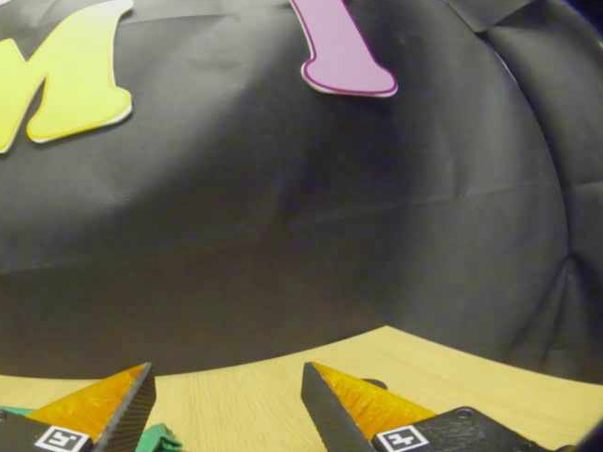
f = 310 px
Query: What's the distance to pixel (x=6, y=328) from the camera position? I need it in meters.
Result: Roughly 0.212 m.
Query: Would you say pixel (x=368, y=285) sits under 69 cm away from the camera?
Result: Yes.
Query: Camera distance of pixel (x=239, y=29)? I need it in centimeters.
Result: Somewhere near 32.4 cm.
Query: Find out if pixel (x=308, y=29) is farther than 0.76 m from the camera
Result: No.
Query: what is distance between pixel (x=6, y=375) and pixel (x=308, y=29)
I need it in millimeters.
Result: Roughly 717 mm.
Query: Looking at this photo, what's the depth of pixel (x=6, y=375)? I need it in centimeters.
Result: Estimated at 20.8 cm.
